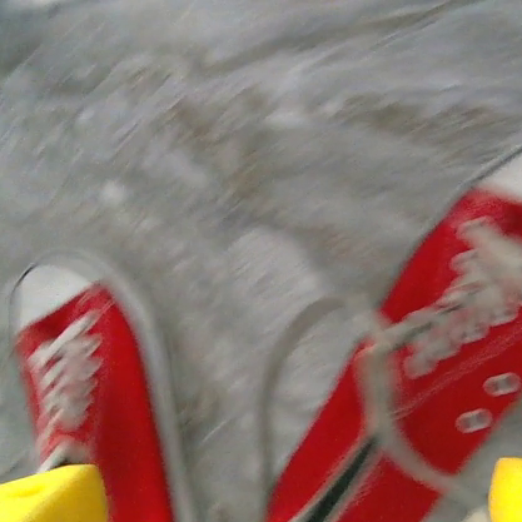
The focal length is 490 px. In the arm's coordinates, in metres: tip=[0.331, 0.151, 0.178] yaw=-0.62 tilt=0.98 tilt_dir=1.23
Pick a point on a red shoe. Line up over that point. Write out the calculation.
Red shoe: pixel (88, 343)
Where the gripper would land: (416, 520)
Error right in the picture ≈ -0.174 m
Error up in the picture ≈ 0.102 m
Picture right, in the arm's axes = (cos(yaw), sin(yaw)) = (cos(-0.62), sin(-0.62)) = (0.814, -0.581)
Picture up, in the arm's axes = (-sin(yaw), cos(yaw)) = (0.581, 0.814)
Move = error right × picture right + error up × picture up = -0.174 × (0.814, -0.581) + 0.102 × (0.581, 0.814) = (-0.082, 0.184) m
Goal = tip + move = (0.331, 0.151) + (-0.082, 0.184) = (0.249, 0.335) m
Distance to move = √((-0.082)² + 0.184²) = 0.201 m
Already lined up (within 0.02 m)? 0.201 ≥ 0.02, so no
